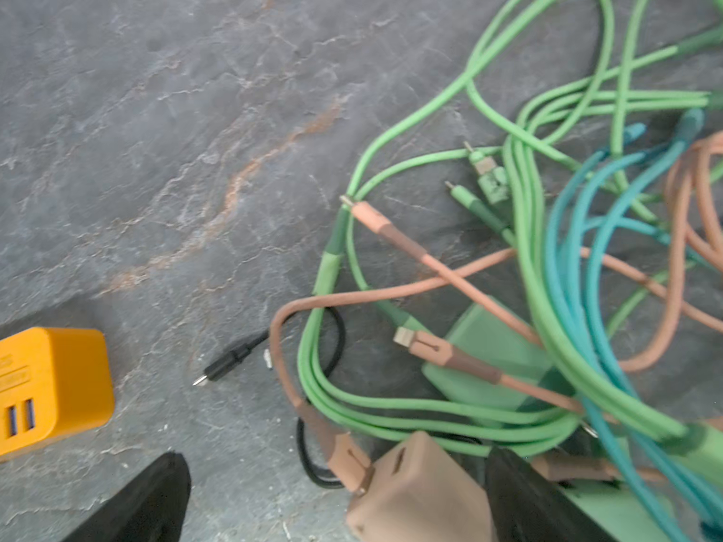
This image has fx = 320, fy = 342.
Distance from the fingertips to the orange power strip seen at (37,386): 14.4cm.
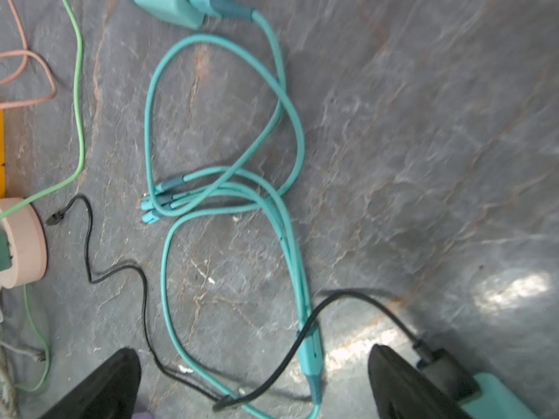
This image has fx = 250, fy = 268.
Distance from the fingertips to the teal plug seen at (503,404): 9.7cm.
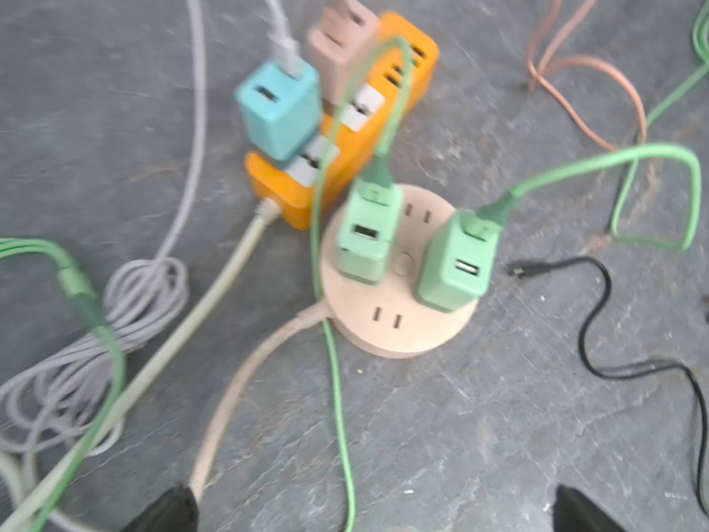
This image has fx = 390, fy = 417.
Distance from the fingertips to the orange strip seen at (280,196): 18.2cm.
